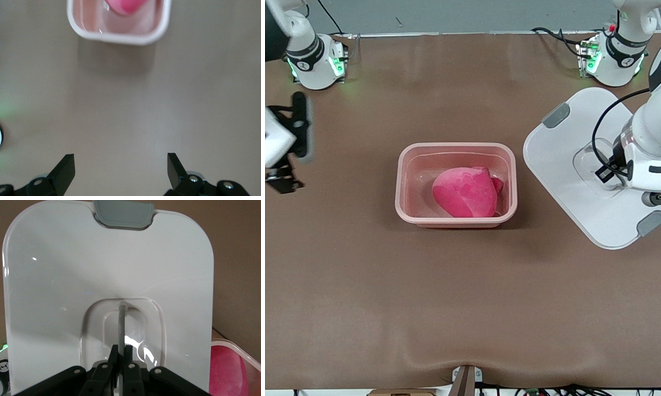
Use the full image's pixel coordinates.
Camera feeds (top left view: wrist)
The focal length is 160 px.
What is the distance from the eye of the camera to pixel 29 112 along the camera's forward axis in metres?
0.558

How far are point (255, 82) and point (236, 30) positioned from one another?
170mm

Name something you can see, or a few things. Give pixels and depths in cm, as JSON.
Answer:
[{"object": "tub", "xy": [118, 38], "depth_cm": 36.5}]

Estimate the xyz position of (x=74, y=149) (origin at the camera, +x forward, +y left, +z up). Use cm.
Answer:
(55.8, 20.4, -18.2)

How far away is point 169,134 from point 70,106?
1.134 feet

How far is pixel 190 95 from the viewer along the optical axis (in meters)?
0.503

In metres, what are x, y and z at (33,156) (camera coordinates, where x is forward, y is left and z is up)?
(0.575, 0.361, -0.211)

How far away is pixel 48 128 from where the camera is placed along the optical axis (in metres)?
0.558

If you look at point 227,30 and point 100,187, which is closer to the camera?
point 227,30

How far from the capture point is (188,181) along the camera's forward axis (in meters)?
0.102

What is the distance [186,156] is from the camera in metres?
0.524

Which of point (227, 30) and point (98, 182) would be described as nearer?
point (227, 30)

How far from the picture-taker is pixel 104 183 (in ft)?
1.839

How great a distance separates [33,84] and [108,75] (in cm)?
26.6

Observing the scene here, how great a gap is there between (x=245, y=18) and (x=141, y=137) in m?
0.485

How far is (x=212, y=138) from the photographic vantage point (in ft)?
1.675

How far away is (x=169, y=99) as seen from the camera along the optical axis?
0.511m
